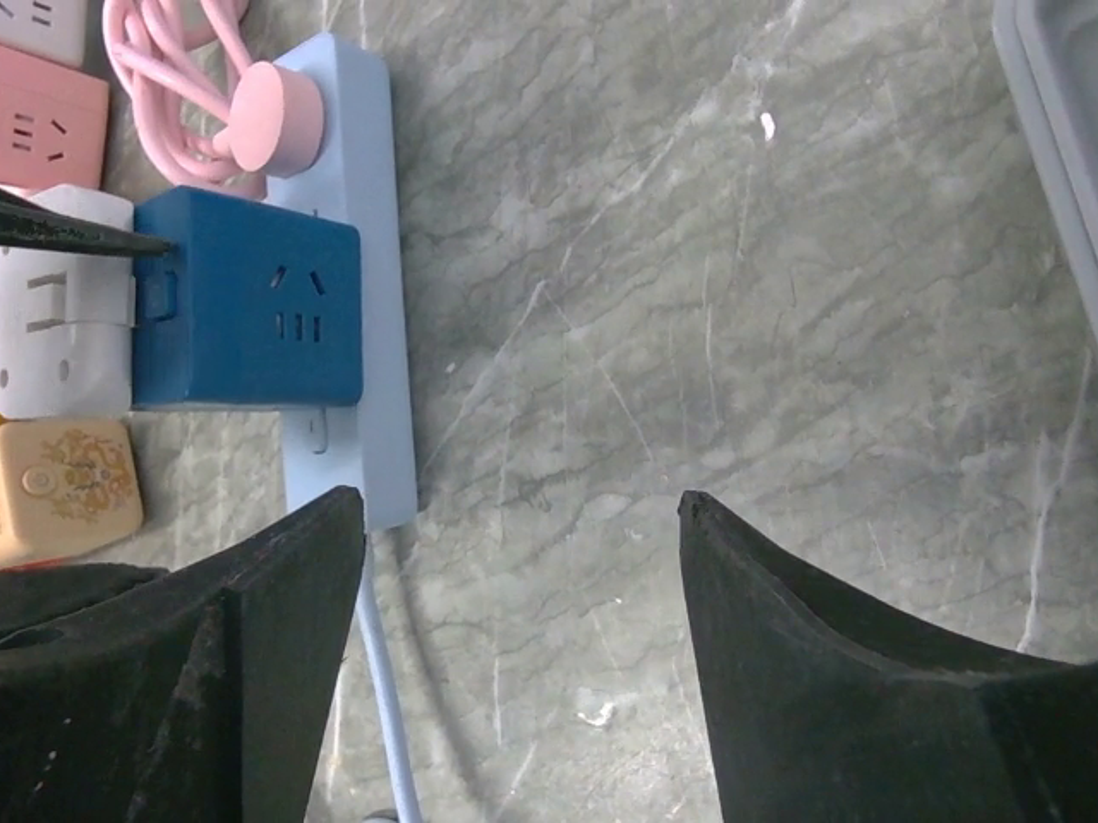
- For a robot that picked up the plug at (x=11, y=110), which way would it carry it to reach the blue cube socket, left or right in the frame?
[1] right [2] left
- 1
- To place the pale blue power strip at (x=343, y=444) at the plug, which direction across the image would it travel, left or right?
[1] right [2] left
- 2
- Is the blue cube socket wider than 0.04m across?
[1] No [2] Yes
- 2
- To bring the pale blue power strip over to the plug, does the robot need to move it down or up in the image?
[1] up [2] down
- 1
